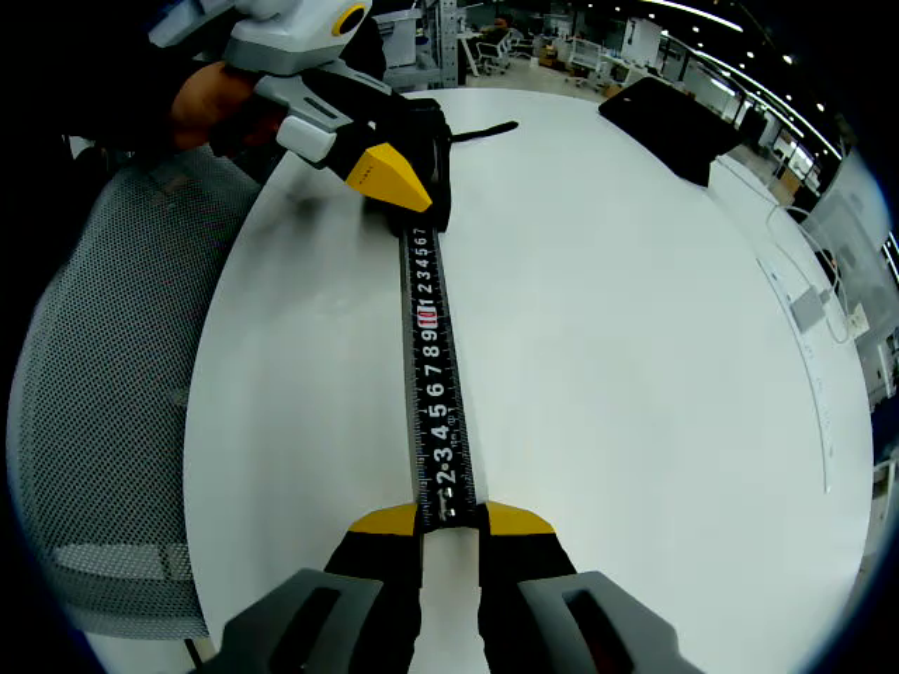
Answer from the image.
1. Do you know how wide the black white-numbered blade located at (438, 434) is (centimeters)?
2.2 cm
